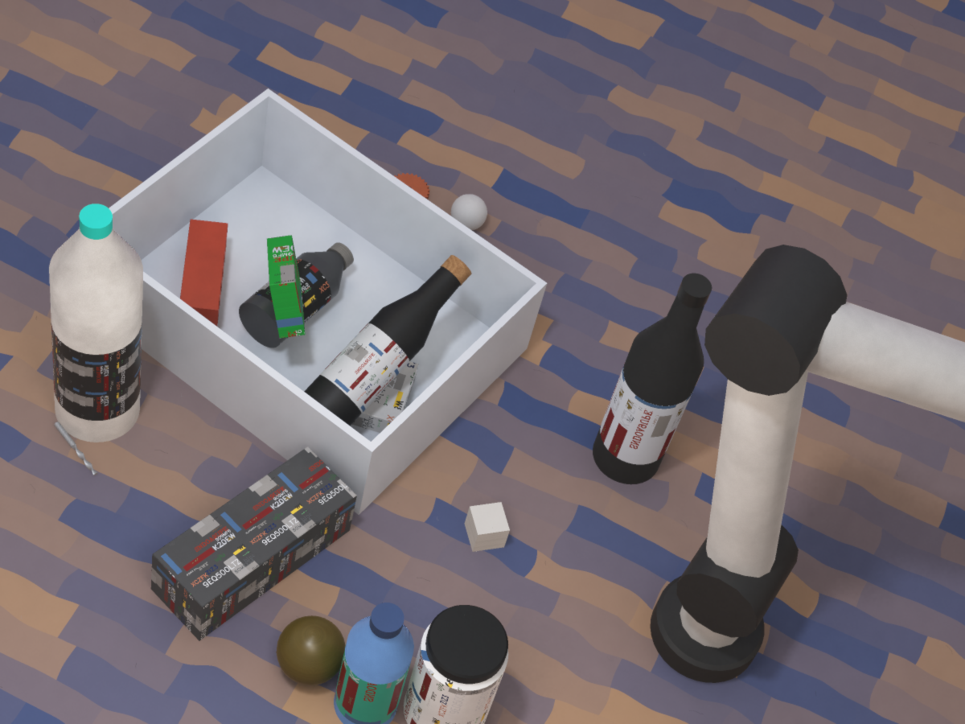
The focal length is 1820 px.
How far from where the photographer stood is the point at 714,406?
6.738 ft

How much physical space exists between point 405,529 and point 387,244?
0.369 metres

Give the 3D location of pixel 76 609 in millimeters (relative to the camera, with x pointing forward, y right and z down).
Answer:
(1776, -397, 242)

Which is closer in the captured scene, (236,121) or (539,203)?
(236,121)

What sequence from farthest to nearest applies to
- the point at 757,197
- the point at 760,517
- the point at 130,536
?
1. the point at 757,197
2. the point at 130,536
3. the point at 760,517

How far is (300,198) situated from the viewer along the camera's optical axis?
213.1cm

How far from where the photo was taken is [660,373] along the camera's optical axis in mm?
1818

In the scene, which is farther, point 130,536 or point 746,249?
point 746,249

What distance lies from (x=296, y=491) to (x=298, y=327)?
0.604 feet

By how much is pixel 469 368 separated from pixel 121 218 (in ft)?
1.335

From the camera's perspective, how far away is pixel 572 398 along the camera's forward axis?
202.8 centimetres

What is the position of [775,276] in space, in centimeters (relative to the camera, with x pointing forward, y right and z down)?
(148.8, 24.0, -7.0)

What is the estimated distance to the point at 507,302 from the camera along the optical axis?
2013 millimetres

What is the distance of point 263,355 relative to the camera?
1.989 m

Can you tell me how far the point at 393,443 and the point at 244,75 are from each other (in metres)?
0.623

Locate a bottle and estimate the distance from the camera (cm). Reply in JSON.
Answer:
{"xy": [314, 293], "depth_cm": 198.8}

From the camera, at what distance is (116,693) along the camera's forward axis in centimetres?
173.1

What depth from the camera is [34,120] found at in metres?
2.139
